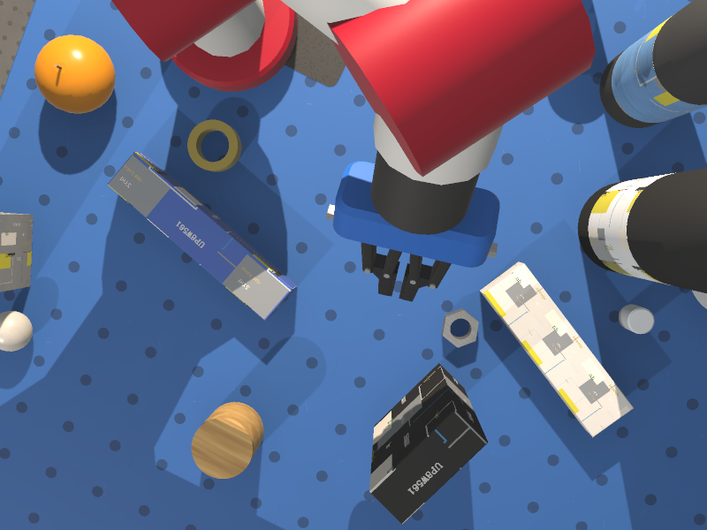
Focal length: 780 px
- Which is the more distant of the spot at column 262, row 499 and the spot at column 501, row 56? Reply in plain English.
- Comparing the spot at column 501, row 56 and the spot at column 262, row 499, the more distant object is the spot at column 262, row 499.
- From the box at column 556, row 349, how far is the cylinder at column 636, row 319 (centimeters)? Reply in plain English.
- The estimated distance from the cylinder at column 636, row 319 to the box at column 556, row 349 is 8.0 cm.
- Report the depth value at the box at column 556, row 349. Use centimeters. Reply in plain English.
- The z-distance from the camera to the box at column 556, row 349 is 72.4 cm.
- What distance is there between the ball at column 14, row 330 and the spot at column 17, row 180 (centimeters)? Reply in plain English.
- The distance of the ball at column 14, row 330 from the spot at column 17, row 180 is about 15.1 cm.
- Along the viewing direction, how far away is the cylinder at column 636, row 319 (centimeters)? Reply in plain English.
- Judging by eye, the cylinder at column 636, row 319 is 72.4 cm from the camera.
